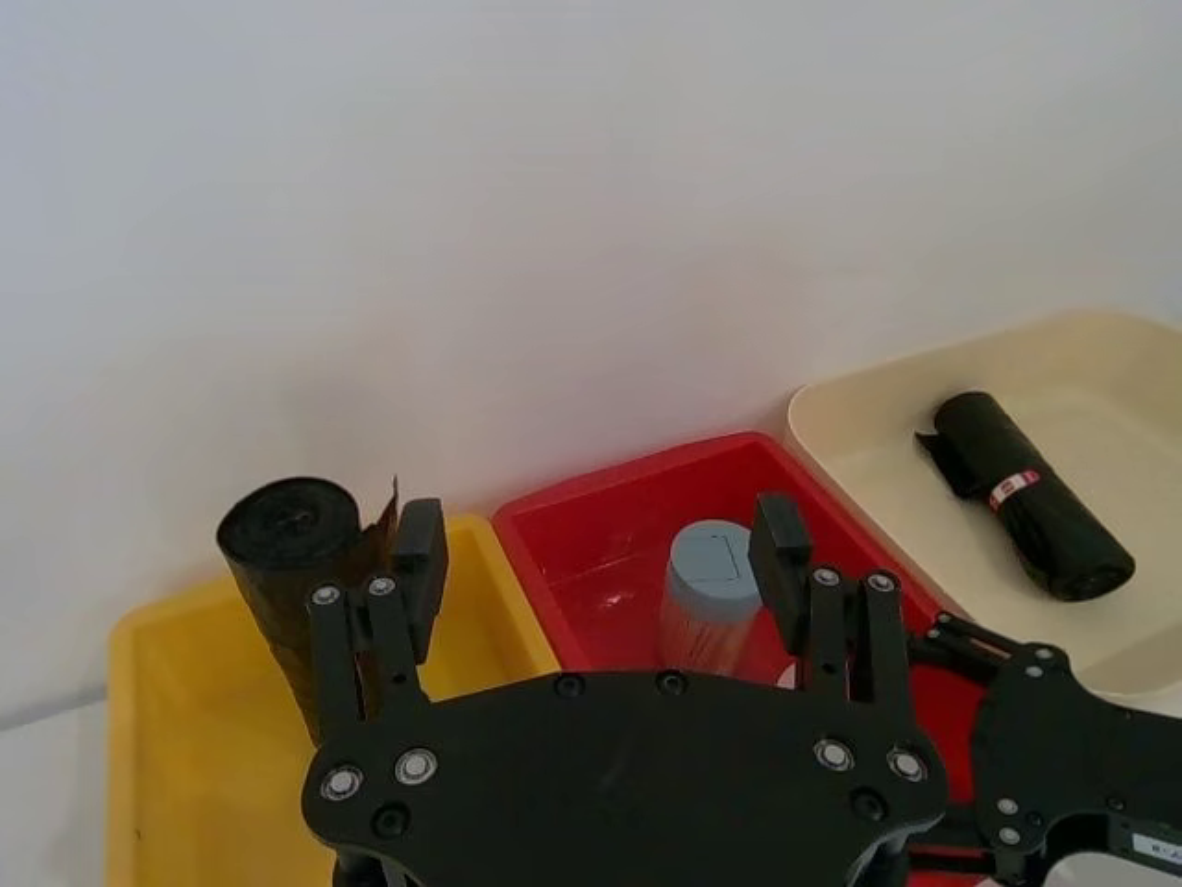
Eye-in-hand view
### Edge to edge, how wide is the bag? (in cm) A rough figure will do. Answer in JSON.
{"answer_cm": 5}

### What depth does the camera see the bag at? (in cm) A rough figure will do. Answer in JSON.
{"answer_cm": 49}

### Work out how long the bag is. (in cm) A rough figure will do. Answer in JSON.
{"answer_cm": 18}

